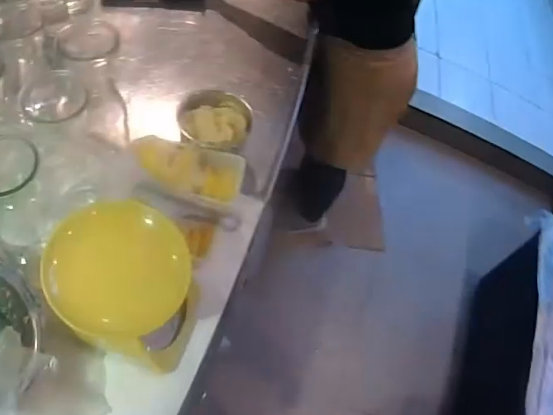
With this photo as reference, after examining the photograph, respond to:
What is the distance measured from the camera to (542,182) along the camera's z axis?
2.378 meters

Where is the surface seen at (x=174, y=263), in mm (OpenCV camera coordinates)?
(-114, 63, 559)

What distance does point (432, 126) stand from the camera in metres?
2.341

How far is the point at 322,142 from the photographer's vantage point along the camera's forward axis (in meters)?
1.362

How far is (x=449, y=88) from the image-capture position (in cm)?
224.0

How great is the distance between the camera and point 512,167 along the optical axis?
2370 mm

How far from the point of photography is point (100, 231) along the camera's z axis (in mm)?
526

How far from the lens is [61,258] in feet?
1.692

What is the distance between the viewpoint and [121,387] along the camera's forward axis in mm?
633

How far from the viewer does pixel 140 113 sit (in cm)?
89.0
